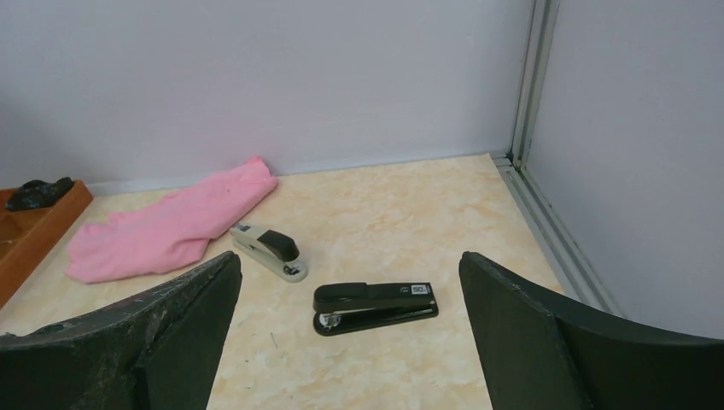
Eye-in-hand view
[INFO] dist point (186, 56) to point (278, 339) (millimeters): 497
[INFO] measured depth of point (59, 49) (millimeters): 617
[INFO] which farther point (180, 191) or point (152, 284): point (180, 191)
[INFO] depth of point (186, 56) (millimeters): 629
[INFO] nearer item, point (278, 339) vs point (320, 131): point (278, 339)
